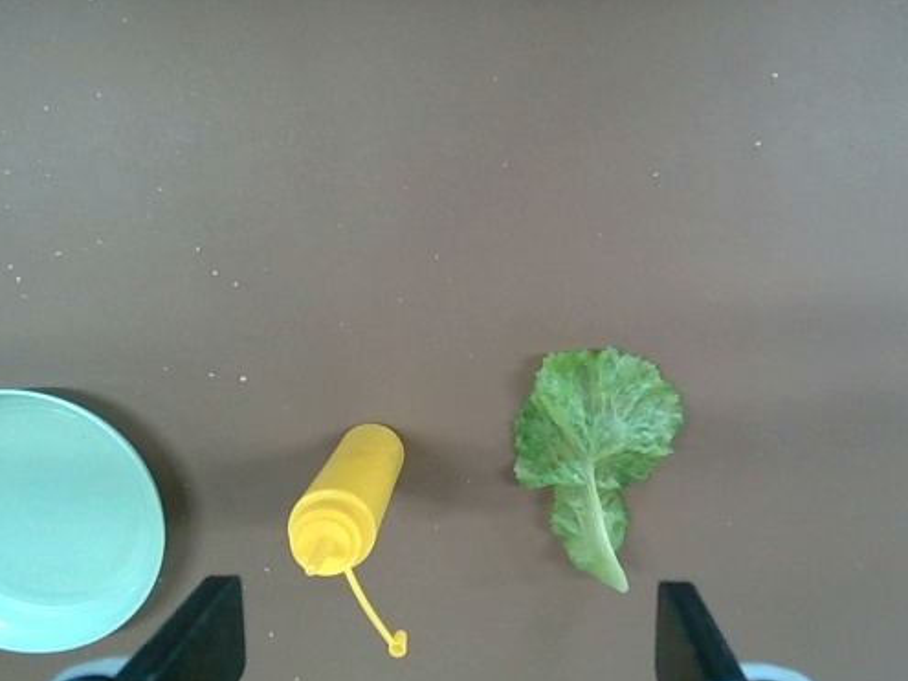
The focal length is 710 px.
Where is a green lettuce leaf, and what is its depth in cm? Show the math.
Location: (597, 430)
Edges: (560, 538), (622, 352)
Span in the image = sqrt((622 - 560)^2 + (538 - 352)^2) = 196 px
Real span: about 14.2 cm
Distance from the camera = focal length * real span / span in the image = 710 * 14.2 / 196 = 51.4 cm
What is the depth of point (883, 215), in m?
0.493
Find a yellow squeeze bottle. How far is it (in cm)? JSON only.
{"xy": [349, 496], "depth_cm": 38.0}
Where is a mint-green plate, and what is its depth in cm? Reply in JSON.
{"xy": [22, 520], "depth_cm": 52.1}
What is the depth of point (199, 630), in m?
0.127
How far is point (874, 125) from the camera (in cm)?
48.2
